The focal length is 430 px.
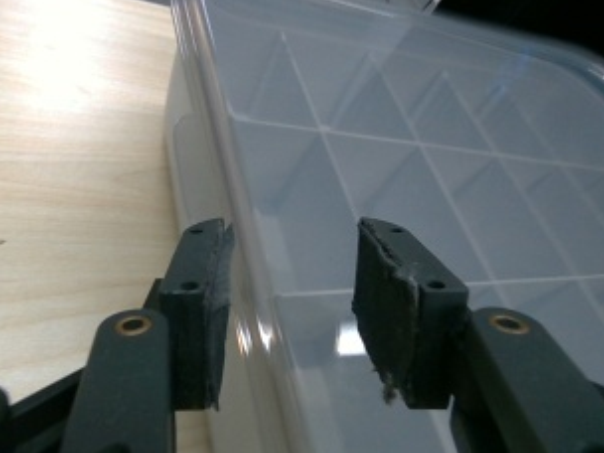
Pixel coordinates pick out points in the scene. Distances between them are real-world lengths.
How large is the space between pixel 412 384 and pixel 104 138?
7.73 inches

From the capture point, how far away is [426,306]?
2.98 inches

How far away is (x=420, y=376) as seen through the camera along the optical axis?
0.256ft

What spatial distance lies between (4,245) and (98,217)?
39 millimetres

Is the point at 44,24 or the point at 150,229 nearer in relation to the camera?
the point at 150,229

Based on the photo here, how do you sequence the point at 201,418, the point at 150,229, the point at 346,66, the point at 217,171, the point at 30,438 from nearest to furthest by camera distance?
the point at 30,438, the point at 217,171, the point at 201,418, the point at 150,229, the point at 346,66

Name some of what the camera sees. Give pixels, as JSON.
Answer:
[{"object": "lid", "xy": [453, 153]}]

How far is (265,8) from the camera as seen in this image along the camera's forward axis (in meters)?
0.215

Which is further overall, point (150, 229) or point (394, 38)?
point (394, 38)

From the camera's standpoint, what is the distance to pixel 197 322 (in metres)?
0.072

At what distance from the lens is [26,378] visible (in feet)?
0.466

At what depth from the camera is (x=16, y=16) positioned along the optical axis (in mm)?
230

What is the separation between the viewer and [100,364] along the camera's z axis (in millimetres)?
58

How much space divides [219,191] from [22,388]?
101mm

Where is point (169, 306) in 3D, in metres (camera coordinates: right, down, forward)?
(-0.022, 0.014, 0.071)

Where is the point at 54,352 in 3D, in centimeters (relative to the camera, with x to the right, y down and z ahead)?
(-9.1, 4.7, 15.1)

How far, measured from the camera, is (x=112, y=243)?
18.5 cm

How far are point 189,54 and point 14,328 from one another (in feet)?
0.397
